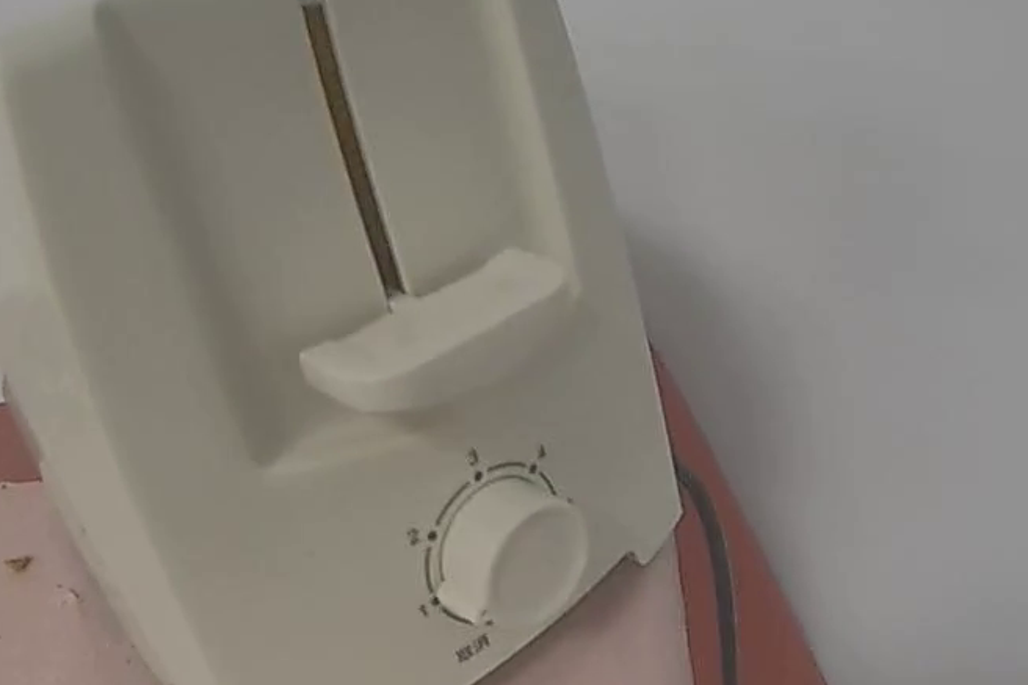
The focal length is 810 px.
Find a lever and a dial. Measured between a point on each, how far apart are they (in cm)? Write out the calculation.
Lever: at (434, 326), depth ~ 14.3 cm
Dial: at (510, 561), depth ~ 15.4 cm
Offset across the image ~ 4.8 cm
Depth offset = 15.4 - 14.3 = 1.1 cm
Straight-line distance = sqrt(offset across the image**2 + depth offset**2) = sqrt(4.8**2 + 1.1**2) = 4.9 cm
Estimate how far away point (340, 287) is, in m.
0.145
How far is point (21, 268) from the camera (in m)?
0.117
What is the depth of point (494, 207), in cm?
16.4
